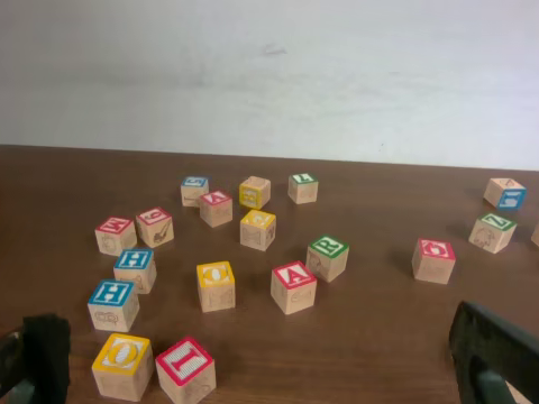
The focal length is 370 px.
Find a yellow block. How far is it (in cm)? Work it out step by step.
Pixel: (125, 348)
Endpoints: (112, 372), (130, 336)
Size in pixels = √((130 − 112)² + (372 − 336)²) = 40 px
Physical size ≈ 2.7 cm
Depth = focal length × physical size / size in pixels = 370 × 2.7 / 40 = 25.0 cm
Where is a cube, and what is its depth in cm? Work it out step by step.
Pixel: (115, 297)
Endpoints: (89, 303), (138, 307)
Size in pixels = √((138 − 89)² + (307 − 303)²) = 49 px
Physical size ≈ 4.1 cm
Depth = focal length × physical size / size in pixels = 370 × 4.1 / 49 = 31.0 cm
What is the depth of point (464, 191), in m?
0.525
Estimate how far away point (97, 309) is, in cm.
29.1
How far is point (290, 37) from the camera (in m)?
0.529
